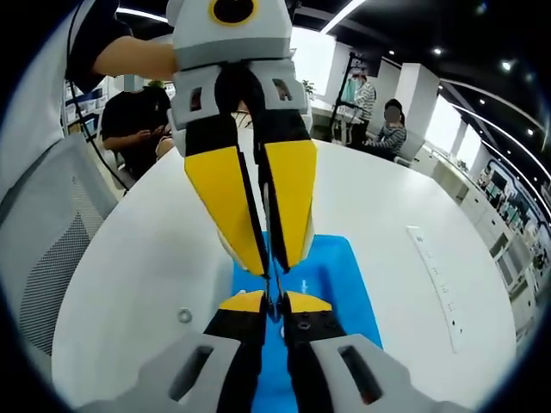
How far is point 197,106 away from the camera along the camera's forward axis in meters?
0.075

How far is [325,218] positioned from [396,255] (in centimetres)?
14.4

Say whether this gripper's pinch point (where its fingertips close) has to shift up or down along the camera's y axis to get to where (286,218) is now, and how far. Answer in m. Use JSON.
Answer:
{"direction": "up", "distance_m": 0.059}

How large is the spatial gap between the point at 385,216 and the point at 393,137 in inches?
71.80

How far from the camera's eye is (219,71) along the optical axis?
3.35 inches

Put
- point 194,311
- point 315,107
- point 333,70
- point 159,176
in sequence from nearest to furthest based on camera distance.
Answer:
point 194,311 → point 159,176 → point 315,107 → point 333,70

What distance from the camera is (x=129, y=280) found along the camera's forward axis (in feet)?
0.492

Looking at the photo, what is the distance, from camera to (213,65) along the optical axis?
8.6 centimetres

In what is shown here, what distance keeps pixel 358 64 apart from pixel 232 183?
2003mm

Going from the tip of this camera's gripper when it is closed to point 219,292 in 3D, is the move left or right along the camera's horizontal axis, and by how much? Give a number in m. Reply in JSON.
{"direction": "left", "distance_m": 0.065}

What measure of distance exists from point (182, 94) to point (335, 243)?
19.6cm

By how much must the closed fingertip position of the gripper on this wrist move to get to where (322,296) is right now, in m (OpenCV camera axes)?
(0.049, 0.038, 0.063)

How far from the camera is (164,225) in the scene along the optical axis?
0.224m

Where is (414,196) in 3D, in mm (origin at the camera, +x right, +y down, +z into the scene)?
(444, -42, 462)

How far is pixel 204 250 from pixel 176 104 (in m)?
0.177

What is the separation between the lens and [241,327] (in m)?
0.066

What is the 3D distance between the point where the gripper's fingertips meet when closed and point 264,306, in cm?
3.8

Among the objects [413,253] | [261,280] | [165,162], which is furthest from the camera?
[165,162]

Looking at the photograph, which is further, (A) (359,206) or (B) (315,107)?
(B) (315,107)

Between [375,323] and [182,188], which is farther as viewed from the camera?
[182,188]

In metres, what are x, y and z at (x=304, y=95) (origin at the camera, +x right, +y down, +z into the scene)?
(0.015, -0.062, 0.084)

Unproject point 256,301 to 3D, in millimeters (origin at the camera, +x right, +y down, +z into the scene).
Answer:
(-11, 51, 92)

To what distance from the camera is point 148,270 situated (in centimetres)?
16.8

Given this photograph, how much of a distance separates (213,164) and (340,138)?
2.356 metres

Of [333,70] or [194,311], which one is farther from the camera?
[333,70]

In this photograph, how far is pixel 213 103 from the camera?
7.3 cm

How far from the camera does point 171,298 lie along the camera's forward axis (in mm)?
153
